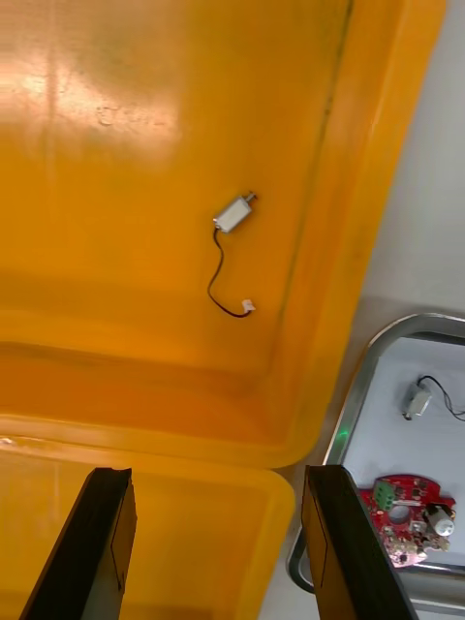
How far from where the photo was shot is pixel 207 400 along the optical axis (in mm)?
245

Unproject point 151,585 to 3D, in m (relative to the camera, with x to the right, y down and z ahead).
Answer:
(-0.067, 0.266, 0.351)

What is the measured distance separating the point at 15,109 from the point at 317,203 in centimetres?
17.7

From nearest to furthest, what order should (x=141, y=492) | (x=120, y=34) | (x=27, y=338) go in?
(x=120, y=34), (x=27, y=338), (x=141, y=492)

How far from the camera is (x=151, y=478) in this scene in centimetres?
30.4

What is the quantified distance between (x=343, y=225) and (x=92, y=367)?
0.186 m

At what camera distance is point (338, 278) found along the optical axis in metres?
0.176

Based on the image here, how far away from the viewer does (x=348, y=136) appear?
6.96 inches

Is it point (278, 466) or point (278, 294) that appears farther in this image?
point (278, 294)

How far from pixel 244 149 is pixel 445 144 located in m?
0.116

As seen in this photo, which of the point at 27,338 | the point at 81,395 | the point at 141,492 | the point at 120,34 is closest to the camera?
the point at 120,34

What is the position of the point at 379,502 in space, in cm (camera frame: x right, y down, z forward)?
(12.4, 16.0, 29.9)

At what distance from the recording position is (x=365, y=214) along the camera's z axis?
0.165m

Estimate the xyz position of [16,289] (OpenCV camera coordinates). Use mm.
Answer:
(-136, -8, 250)

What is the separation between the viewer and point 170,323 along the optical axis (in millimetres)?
257

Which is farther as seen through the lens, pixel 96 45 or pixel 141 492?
pixel 141 492

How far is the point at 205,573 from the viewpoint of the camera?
1.128 ft

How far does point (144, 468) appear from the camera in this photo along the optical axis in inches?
8.62

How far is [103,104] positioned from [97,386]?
0.167 metres

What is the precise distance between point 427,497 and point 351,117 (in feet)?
0.967

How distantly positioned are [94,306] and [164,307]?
0.153 ft

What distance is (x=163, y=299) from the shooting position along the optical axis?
0.251m

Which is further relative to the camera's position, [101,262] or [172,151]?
[101,262]
